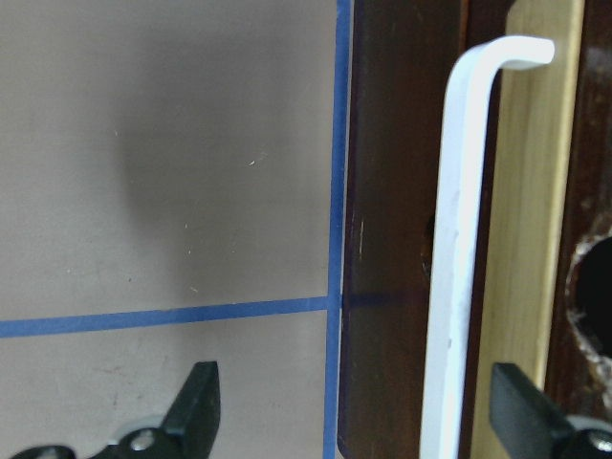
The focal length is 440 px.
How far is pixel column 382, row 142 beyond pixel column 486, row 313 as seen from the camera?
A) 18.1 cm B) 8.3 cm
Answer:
B)
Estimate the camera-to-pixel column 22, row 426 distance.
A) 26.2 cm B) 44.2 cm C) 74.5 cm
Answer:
A)
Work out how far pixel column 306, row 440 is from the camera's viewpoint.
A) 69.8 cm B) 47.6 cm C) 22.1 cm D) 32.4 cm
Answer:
D)
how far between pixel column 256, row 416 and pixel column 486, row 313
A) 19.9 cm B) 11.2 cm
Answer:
A)
